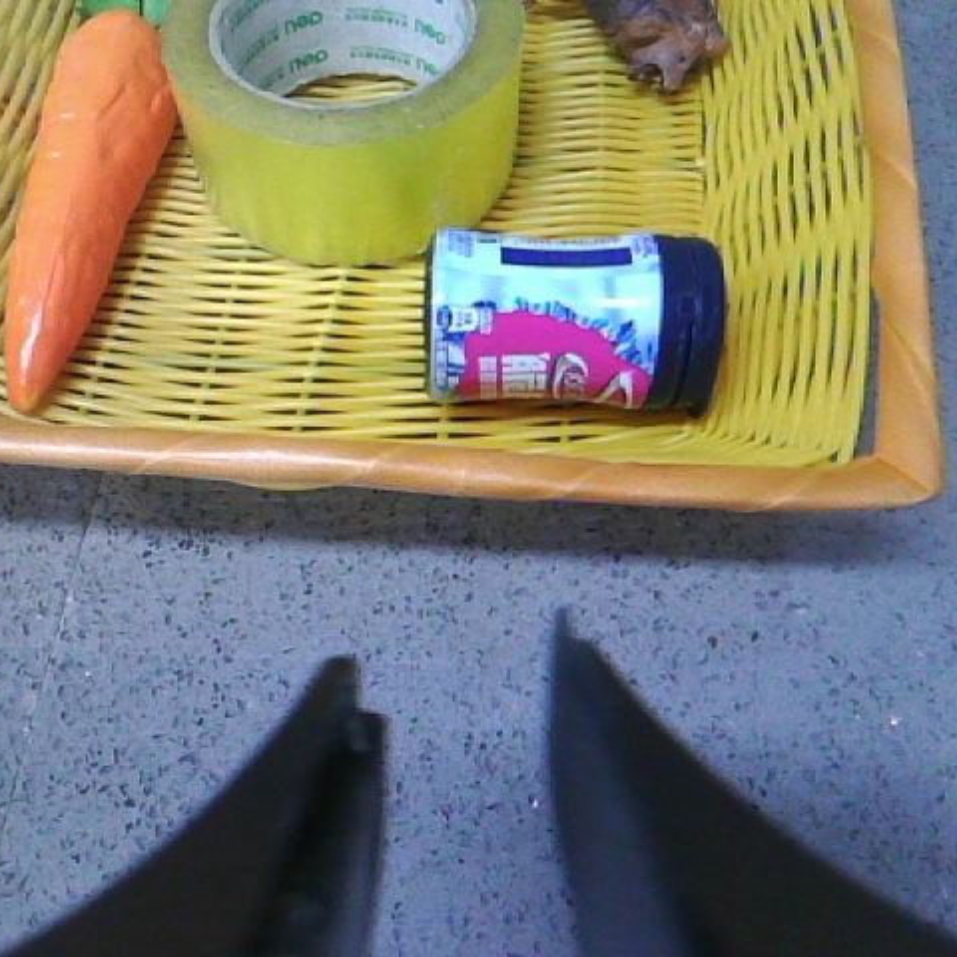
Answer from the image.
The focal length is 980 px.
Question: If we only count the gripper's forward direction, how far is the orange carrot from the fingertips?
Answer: ~20.8 cm

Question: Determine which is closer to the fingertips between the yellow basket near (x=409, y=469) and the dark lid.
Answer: the yellow basket

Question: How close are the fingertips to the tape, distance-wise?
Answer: ~20.8 cm

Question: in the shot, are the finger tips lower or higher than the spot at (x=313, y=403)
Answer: lower

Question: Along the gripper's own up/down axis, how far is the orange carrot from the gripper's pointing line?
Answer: up: 4.1 cm

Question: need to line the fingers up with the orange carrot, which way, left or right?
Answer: left

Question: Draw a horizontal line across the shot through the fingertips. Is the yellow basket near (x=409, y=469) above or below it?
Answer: above

